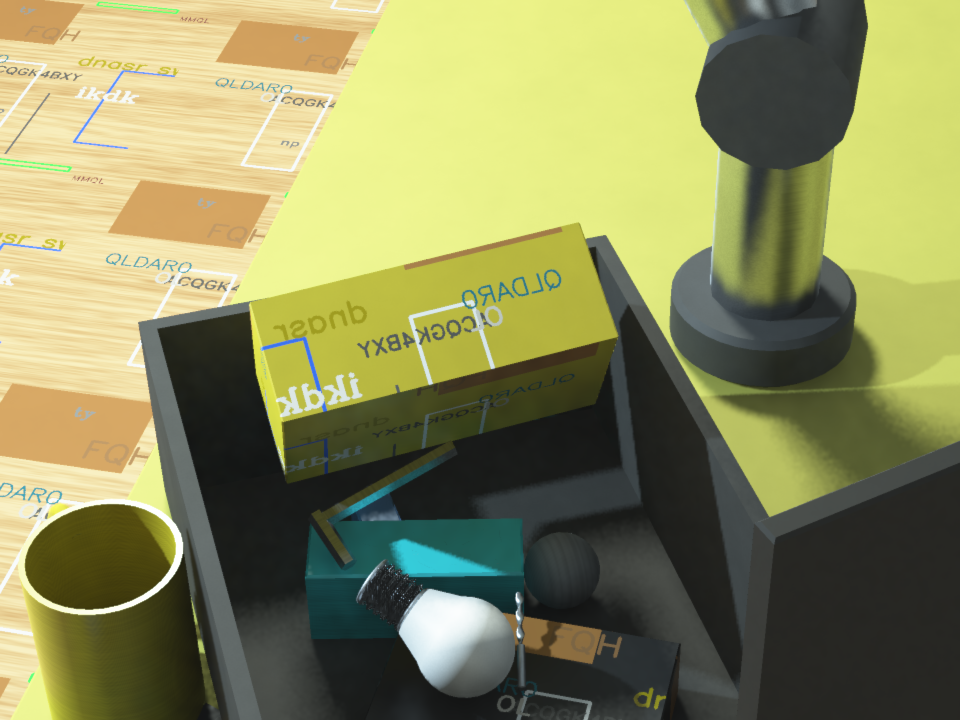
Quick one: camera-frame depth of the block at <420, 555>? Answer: 103.6 cm
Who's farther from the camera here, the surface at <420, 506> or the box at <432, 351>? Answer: the surface at <420, 506>
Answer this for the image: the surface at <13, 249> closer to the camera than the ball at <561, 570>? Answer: no
